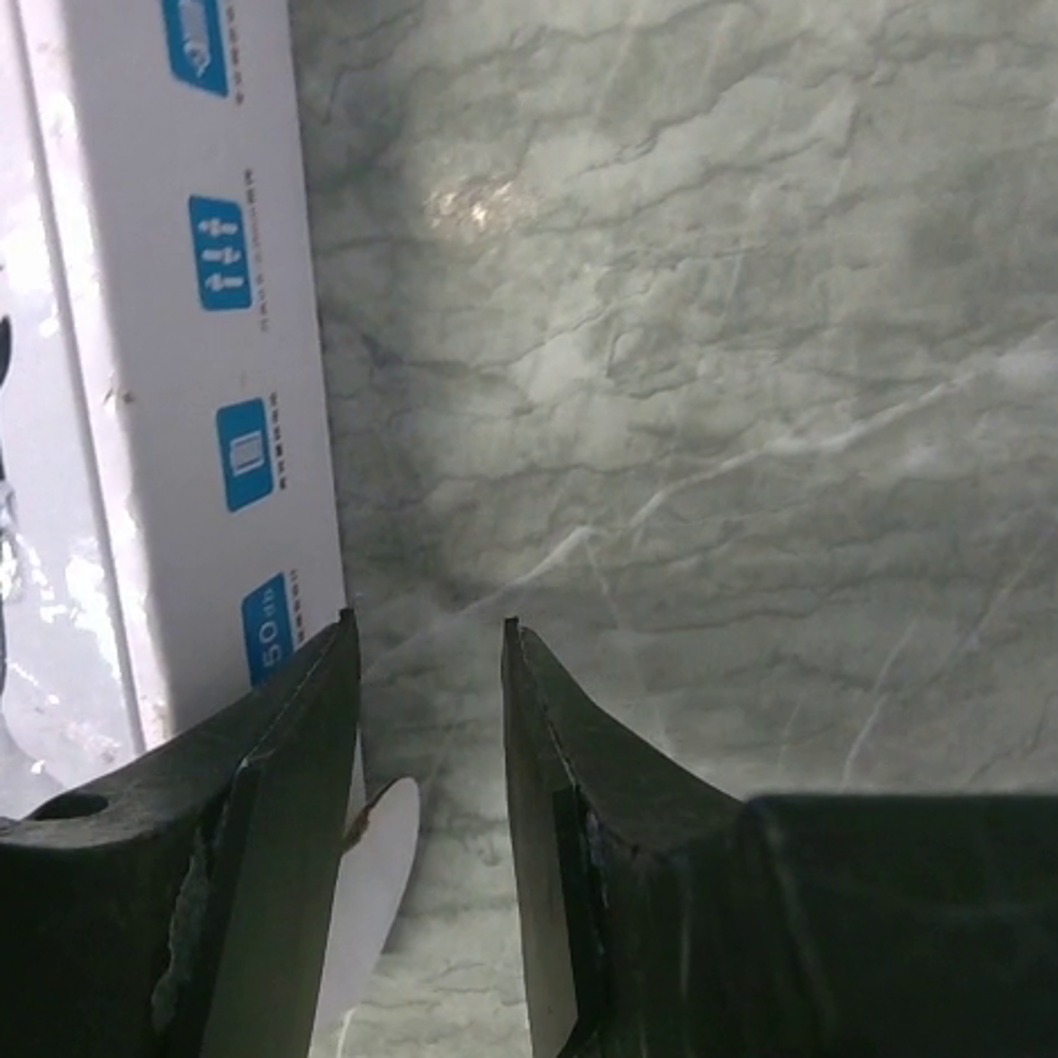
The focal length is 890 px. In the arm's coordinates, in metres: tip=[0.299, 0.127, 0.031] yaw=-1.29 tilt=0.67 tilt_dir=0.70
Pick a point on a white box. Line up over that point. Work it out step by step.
White box: at (113, 136)
Going straight down, the gripper lands at: (468, 604)
Gap right in the picture ~ -0.026 m
Gap up in the picture ~ 0.076 m
Picture right, in the arm's axes = (cos(yaw), sin(yaw)) = (cos(-1.29), sin(-1.29)) = (0.277, -0.961)
Picture up, in the arm's axes = (-sin(yaw), cos(yaw)) = (0.961, 0.277)
Move = gap right * picture right + gap up * picture up = -0.026 * (0.277, -0.961) + 0.076 * (0.961, 0.277) = (0.066, 0.046) m
Target = tip + move = (0.299, 0.127) + (0.066, 0.046) = (0.365, 0.173) m
Distance to move = sqrt(0.066**2 + 0.046**2) = 0.080 m
Lined up to begin with (within 0.02 m)? 0.080 >= 0.02, so no
